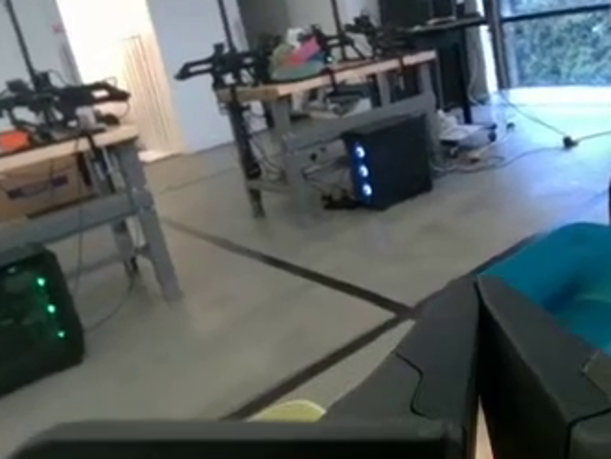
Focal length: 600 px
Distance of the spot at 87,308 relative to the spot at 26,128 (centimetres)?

92 cm

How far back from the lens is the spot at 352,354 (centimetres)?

201 cm

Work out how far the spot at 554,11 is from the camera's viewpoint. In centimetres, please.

445 cm

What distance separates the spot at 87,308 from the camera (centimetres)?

297 cm

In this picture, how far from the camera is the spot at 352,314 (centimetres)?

228 cm

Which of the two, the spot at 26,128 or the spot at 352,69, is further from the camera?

the spot at 352,69

